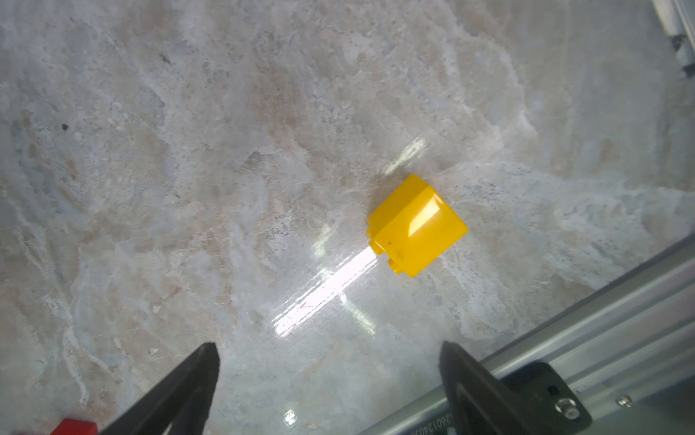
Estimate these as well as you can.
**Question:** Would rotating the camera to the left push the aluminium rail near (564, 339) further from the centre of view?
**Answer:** yes

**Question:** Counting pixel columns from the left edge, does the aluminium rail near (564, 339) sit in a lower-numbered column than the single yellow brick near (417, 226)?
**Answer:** no

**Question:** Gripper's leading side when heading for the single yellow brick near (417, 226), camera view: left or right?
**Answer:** right

